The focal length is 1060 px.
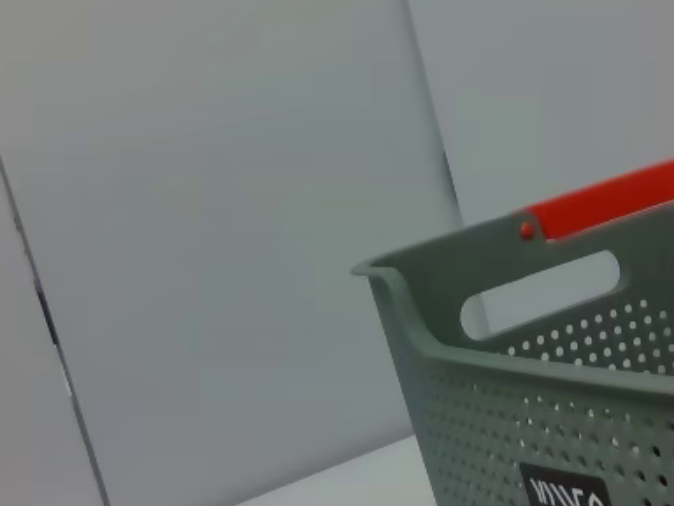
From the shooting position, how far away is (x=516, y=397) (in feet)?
1.399

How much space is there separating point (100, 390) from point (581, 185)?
0.412m

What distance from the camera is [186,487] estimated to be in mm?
878

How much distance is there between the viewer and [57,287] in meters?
0.847

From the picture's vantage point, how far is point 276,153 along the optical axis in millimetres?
908

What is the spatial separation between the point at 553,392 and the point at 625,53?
0.394 meters

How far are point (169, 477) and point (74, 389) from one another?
10.7 cm

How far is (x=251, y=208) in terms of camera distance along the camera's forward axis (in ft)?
2.954

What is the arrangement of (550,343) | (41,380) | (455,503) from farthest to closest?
(41,380) > (550,343) > (455,503)

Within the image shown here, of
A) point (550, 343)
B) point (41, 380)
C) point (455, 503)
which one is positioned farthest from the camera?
point (41, 380)

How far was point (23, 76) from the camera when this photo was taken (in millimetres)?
838

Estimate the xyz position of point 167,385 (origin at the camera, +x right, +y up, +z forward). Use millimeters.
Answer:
(-140, -110, 875)

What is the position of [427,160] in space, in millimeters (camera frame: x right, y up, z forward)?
(81, 83, 957)

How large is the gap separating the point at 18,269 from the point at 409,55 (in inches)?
15.16

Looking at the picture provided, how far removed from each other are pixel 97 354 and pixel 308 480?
0.204 m

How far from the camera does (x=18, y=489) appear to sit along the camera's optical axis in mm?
833

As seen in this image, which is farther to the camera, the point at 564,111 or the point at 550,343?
the point at 564,111

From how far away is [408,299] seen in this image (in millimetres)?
496

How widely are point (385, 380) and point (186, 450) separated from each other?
0.608 ft

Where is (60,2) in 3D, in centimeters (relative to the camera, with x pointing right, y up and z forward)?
(-21.9, 19.8, 84.6)

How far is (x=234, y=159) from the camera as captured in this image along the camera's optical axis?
2.937 feet

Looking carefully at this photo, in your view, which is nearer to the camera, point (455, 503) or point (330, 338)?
point (455, 503)

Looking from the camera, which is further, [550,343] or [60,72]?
[60,72]
